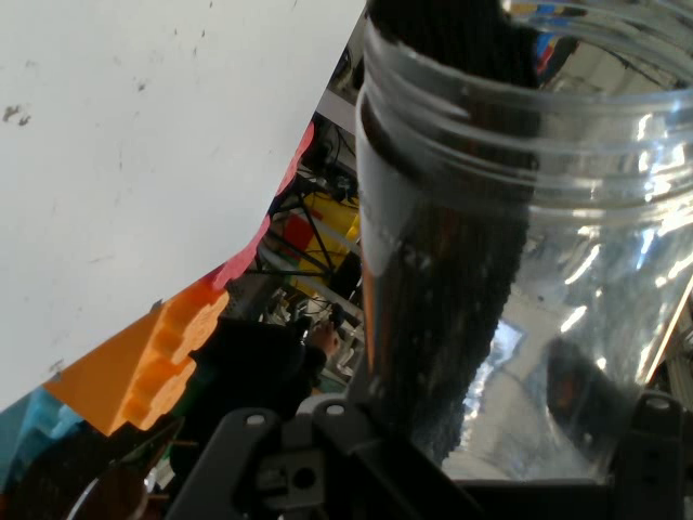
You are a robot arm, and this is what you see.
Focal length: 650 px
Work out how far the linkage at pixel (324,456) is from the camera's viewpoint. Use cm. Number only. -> 12.3
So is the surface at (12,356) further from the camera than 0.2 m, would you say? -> Yes
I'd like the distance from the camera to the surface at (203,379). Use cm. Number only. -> 188.9
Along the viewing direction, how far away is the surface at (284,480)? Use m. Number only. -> 0.121
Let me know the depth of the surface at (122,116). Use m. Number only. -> 0.363
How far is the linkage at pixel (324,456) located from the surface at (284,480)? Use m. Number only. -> 0.008
